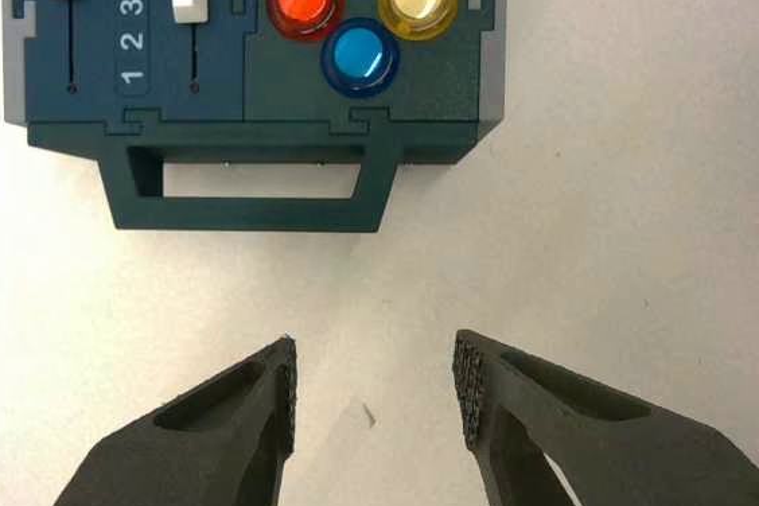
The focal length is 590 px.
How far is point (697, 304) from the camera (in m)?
0.32
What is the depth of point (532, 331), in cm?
32.7
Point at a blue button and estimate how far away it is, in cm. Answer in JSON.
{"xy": [359, 55], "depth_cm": 23.3}
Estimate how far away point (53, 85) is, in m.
0.25
